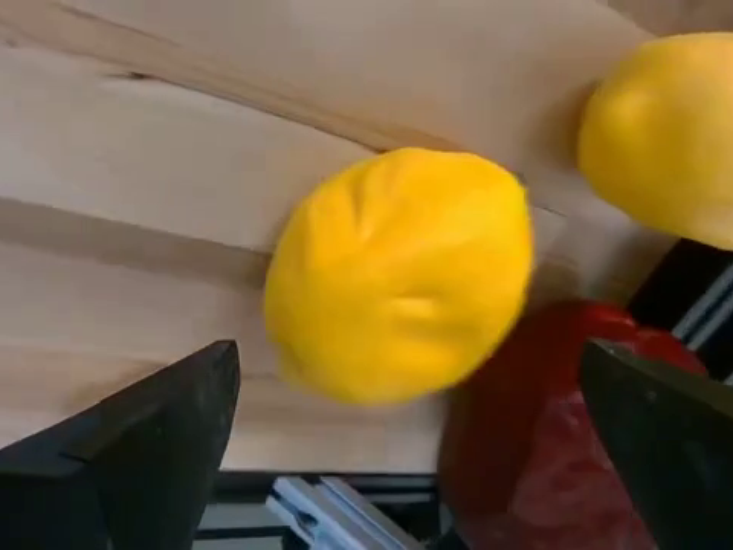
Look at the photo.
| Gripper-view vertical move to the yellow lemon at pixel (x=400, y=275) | up |
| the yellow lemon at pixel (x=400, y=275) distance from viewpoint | 9.7 cm |
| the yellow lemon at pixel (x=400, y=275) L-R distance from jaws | left: 0.5 cm |
